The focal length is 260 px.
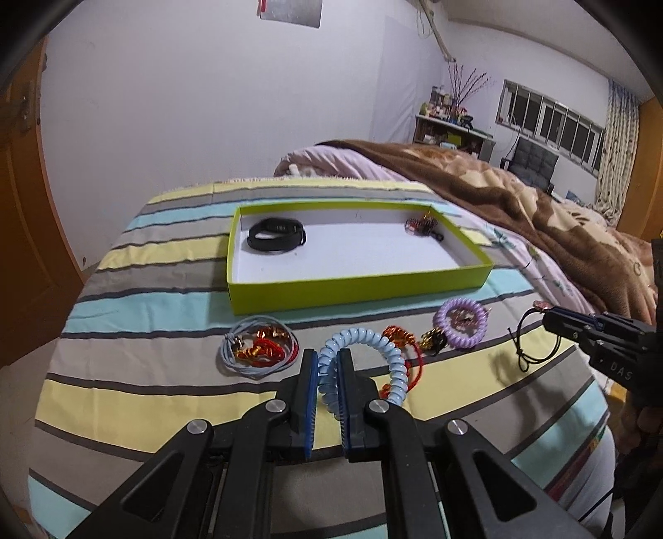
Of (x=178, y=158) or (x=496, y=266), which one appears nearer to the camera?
(x=496, y=266)

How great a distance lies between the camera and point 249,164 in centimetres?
124.7

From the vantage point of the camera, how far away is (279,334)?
0.19 meters

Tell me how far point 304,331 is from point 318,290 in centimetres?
3.5

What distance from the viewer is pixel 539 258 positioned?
0.45 m

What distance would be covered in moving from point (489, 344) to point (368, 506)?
0.18 m

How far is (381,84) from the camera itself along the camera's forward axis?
1.46 m

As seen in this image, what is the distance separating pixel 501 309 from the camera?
24.4 centimetres

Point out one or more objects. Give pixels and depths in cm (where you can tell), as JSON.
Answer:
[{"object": "shallow lime-green box", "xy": [356, 286], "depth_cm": 21.2}, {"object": "pale blue spiral hair tie", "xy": [394, 352]}, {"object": "black wristband", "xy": [277, 234]}, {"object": "striped bedspread", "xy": [124, 340], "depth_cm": 16.7}]

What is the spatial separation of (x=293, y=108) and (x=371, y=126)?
0.76 meters

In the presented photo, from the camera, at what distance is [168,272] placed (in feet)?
0.77

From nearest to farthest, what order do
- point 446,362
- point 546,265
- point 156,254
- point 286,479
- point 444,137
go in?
point 286,479 → point 446,362 → point 156,254 → point 546,265 → point 444,137

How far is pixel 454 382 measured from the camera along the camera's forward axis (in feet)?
0.57

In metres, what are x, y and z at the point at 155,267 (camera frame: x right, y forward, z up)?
(-0.195, 0.238, 0.025)

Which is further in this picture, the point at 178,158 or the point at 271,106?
the point at 271,106

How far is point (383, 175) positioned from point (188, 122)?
978mm

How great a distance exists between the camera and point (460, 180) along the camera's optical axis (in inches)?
26.19

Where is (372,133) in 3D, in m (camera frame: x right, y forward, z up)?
(0.349, 1.732, 1.244)
